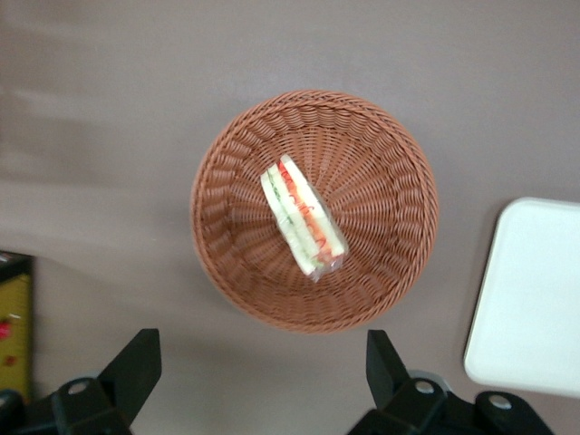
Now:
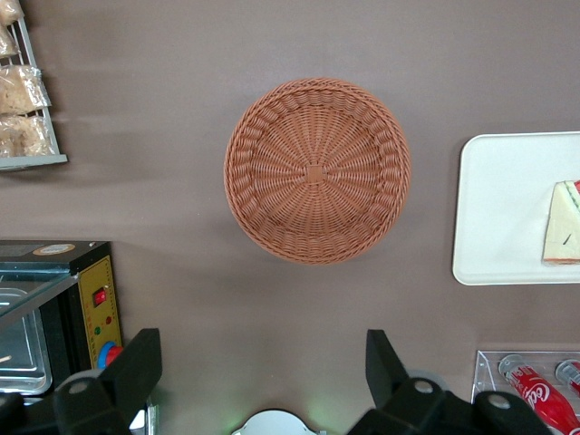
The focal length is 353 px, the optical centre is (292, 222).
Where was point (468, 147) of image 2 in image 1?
[508, 210]
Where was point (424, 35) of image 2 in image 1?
[476, 63]
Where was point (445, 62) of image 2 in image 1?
[497, 100]
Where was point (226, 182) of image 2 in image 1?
[192, 208]
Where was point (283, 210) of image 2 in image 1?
[262, 254]
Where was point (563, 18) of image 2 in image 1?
out of view
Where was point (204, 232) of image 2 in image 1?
[158, 263]
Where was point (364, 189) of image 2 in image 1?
[371, 244]
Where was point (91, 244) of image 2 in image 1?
[5, 258]
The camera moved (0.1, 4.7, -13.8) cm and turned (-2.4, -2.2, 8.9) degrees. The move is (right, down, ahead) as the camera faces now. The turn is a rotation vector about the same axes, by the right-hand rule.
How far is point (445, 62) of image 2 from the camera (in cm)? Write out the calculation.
Match in image 1: (497, 100)
Lens distortion: small
Without the rotation = (497, 100) rotated by (2.4, 2.2, -8.9) degrees = (496, 47)
Shift in x = 496 - 445 = 51 px
Pixels from centre = 496 - 292 = 204 px
Depth = (focal length · move right - pixels from centre · move ahead) / shift = (353 · 0.1 - 204 · (-13.8)) / 51 = (35.3 - (-2815.2)) / 51 = 2850.5 / 51 = 55.9 cm
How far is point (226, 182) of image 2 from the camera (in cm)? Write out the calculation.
Match in image 1: (192, 208)
Lens distortion: small
Without the rotation = (192, 208) rotated by (2.4, 2.2, -8.9) degrees = (204, 208)
Shift in y = 208 - 182 = 26 px
Pixels from centre = 208 - 222 = -14 px
Depth = (focal length · move down - pixels from centre · move ahead) / shift = (353 · 4.7 - (-14) · (-13.8)) / 26 = (1659.1 - 193.2) / 26 = 1465.9 / 26 = 56.4 cm
